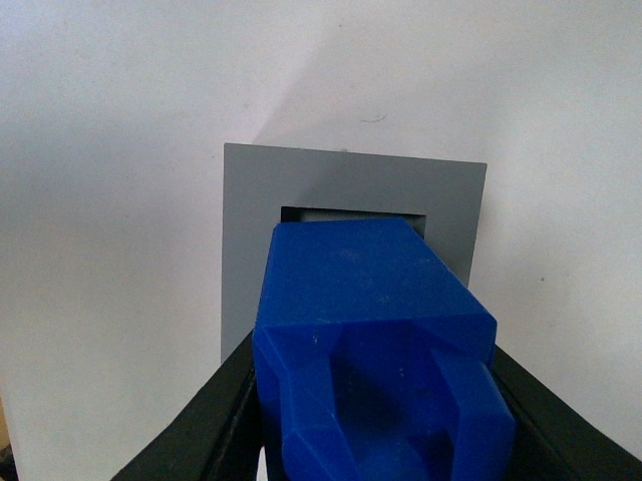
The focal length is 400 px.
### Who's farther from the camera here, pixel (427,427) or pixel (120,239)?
pixel (120,239)

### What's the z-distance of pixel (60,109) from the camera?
~197 mm

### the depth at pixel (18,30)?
~188 mm

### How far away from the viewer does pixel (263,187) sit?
~133 mm

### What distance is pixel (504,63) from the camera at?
~218 mm

